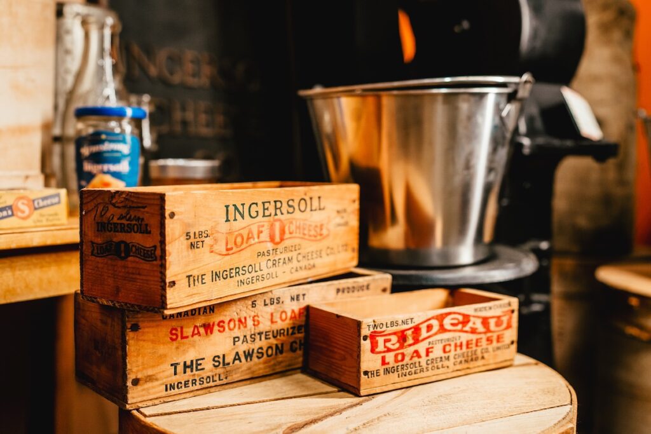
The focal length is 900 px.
For a two-finger grasp, how wide is the stainless steel bucket at (422, 161)? Roughly is fine. Spell it out. twenty-five centimetres
Hey, how wide's the blue labeled jar at (108, 146)? Roughly is fine. Spell it out. eight centimetres
Is the glass bottle at (91, 88) small enough across to fit a 10 centimetres opening? yes
Compute the real length of the small wooden crate at (202, 342). Roughly is fine. Spell it out. thirty-four centimetres
What is the length of the glass bottle at (91, 88) at its widest or tallest, whichever is longer? Roughly is fine. Spell it out. twenty-eight centimetres
The small wooden crate at (202, 342) and the glass bottle at (91, 88): which of them is farther from the lens? the glass bottle
how far the stainless steel bucket at (422, 161) from the blue labeled jar at (108, 146)
Roughly is fine. Spell it out. thirty-nine centimetres
